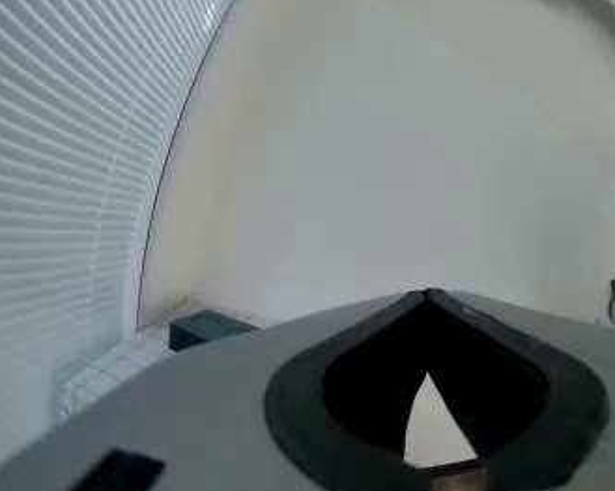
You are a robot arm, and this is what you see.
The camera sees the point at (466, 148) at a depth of 0.958 m.
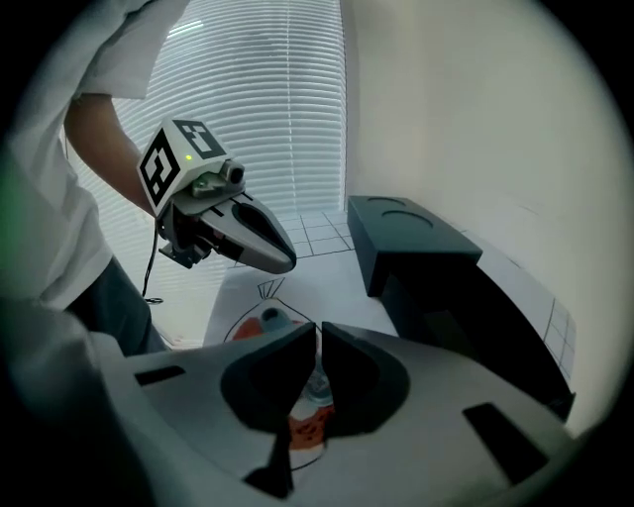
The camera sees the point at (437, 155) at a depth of 0.362 m.
